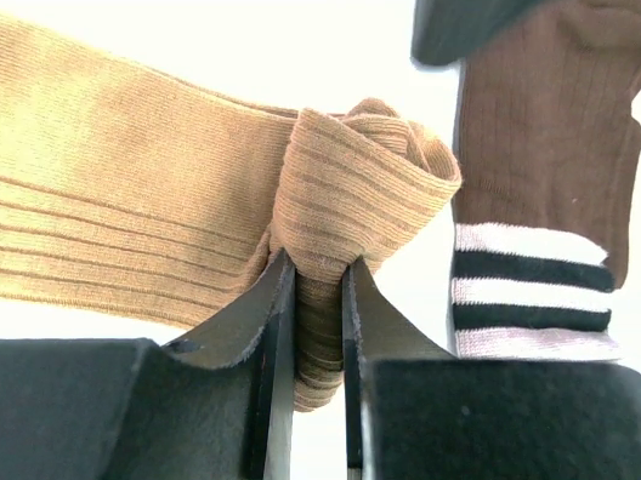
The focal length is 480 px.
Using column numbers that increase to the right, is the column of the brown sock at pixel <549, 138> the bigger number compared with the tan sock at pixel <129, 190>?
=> Yes
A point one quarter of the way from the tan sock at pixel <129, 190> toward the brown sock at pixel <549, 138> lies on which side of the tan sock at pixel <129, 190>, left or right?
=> Right
